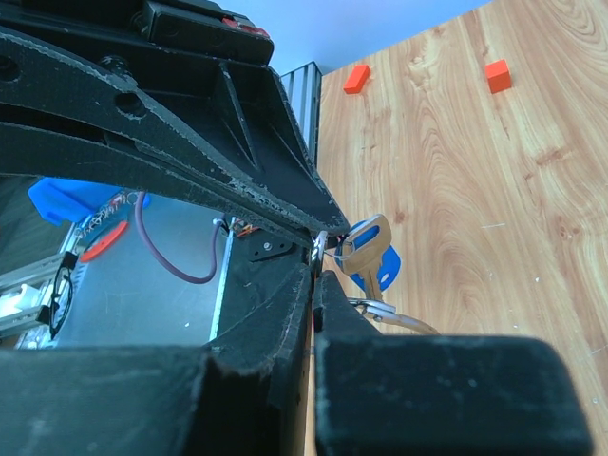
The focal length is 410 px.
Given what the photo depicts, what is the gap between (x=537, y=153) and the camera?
0.41 m

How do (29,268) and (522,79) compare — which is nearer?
(522,79)

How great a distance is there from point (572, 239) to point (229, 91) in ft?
1.11

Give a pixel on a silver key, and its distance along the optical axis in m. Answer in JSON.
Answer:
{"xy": [369, 251], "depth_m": 0.156}

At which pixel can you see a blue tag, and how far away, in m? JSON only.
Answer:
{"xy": [389, 269], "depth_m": 0.176}

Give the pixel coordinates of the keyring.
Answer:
(391, 318)

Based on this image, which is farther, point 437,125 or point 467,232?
point 437,125

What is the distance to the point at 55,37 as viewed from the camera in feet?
0.41

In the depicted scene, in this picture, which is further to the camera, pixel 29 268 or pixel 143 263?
pixel 29 268

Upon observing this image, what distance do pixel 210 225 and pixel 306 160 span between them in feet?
1.67

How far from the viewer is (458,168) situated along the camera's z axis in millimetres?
457

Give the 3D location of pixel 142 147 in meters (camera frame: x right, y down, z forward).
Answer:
(-0.054, -0.027, 0.141)

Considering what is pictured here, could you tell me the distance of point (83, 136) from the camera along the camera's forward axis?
0.14m

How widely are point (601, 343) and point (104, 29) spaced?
0.37 m

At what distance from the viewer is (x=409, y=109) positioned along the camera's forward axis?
0.55 m

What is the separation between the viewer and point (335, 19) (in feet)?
2.21

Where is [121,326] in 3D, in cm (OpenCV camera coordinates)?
(-27.1, 14.7, 62.6)

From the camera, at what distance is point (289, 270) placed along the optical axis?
509 millimetres

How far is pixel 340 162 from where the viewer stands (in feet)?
1.86

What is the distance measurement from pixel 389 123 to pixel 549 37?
0.22 metres
